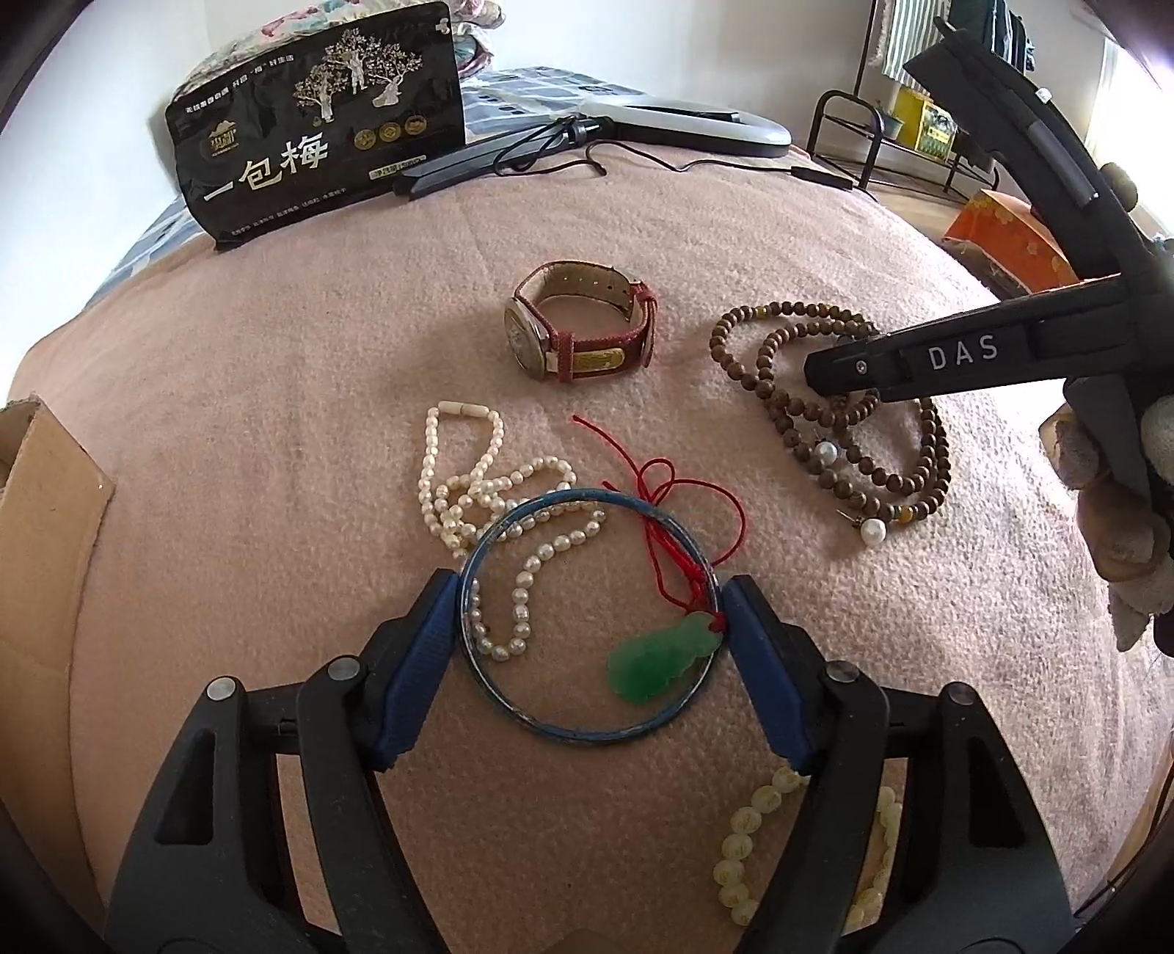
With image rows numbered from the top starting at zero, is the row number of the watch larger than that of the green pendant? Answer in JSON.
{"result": "no"}
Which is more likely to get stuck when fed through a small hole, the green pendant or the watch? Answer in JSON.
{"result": "the watch"}
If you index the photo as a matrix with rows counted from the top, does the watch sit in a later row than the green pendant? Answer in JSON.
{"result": "no"}
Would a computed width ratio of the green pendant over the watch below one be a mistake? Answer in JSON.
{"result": "no"}
